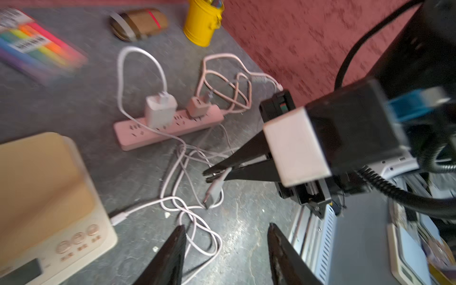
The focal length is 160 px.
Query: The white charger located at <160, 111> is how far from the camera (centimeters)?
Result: Somewhere near 27.0 cm.
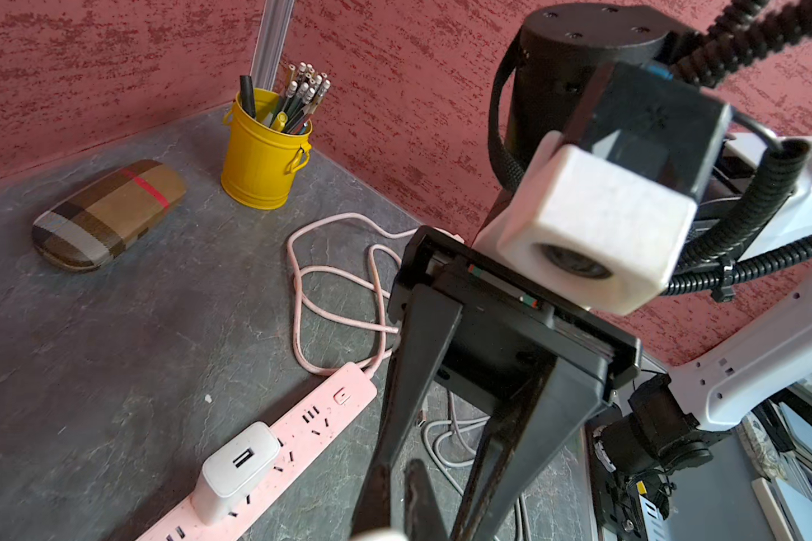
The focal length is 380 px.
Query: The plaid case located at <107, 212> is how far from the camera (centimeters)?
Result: Somewhere near 36.6 cm.
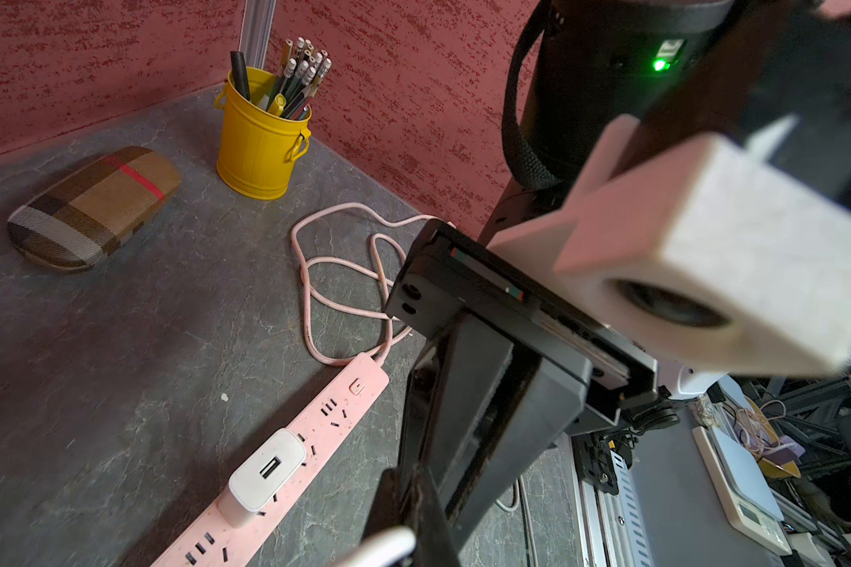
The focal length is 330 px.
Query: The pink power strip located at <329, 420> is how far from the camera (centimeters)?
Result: Somewhere near 30.3 cm.
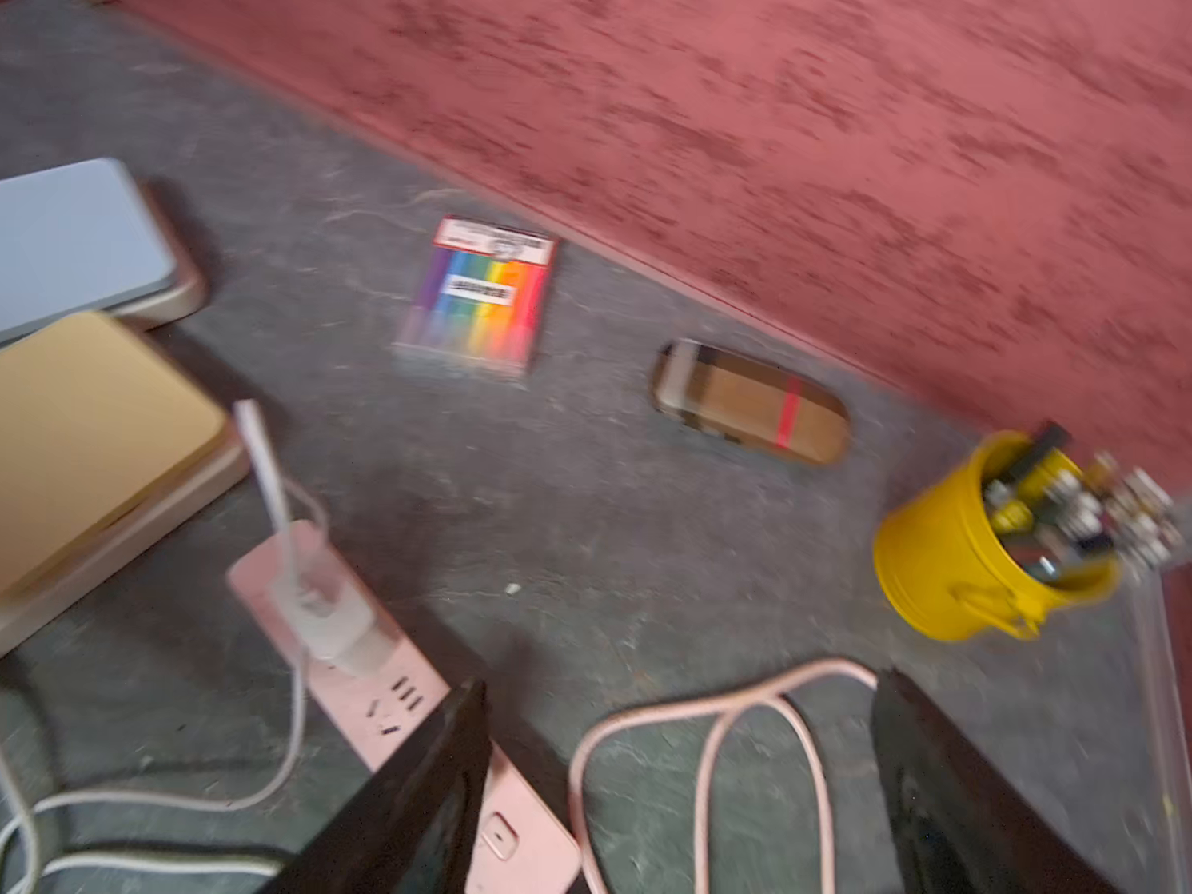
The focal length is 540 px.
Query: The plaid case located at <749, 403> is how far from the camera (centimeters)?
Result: Somewhere near 40.9 cm.
